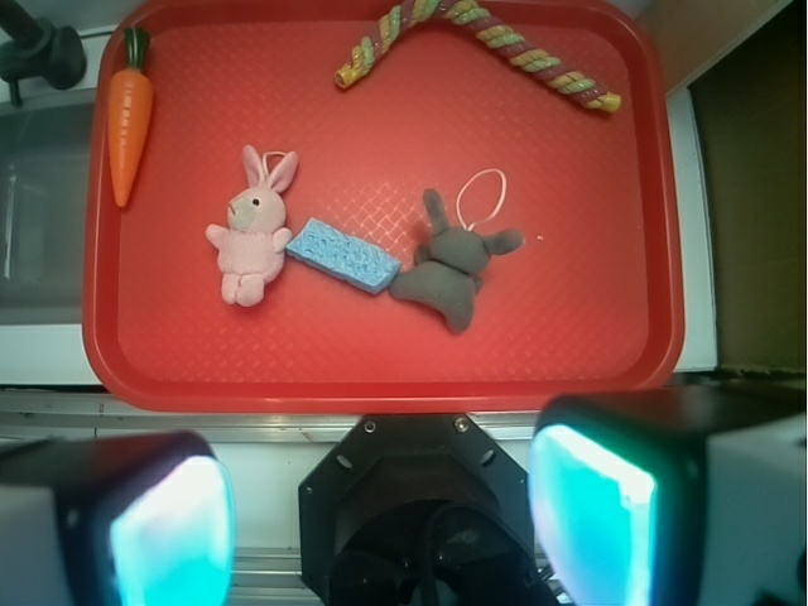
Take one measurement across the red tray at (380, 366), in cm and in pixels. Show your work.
Actual size ≈ 43.5 cm
Edge pixels: (89, 206), (674, 206)
Size in the image = 674 - 89 = 585 px
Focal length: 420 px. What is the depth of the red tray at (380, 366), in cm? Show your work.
Depth = focal length × actual size / size in the image = 420 × 43.5 / 585 = 31.2 cm
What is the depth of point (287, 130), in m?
0.315
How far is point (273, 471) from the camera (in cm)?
30.6
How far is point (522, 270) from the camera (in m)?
0.311
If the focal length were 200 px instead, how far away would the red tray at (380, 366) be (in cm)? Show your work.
Depth = focal length × actual size / size in the image = 200 × 43.5 / 585 = 14.9 cm
